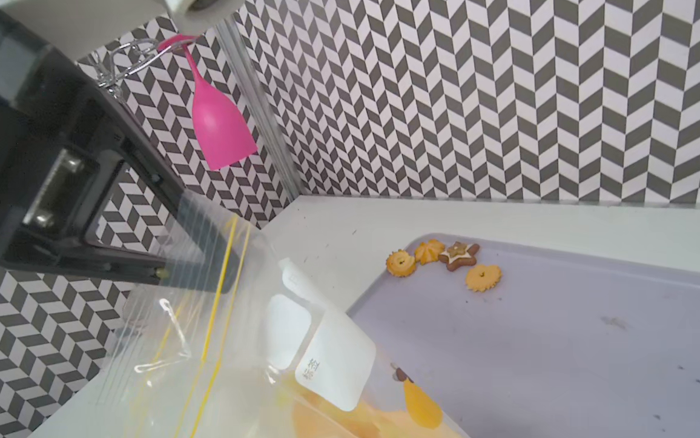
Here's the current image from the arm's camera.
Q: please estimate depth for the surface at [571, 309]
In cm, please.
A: 41.9 cm
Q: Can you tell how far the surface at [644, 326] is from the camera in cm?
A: 38.1 cm
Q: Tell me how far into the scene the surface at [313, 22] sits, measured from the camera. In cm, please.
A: 67.2 cm
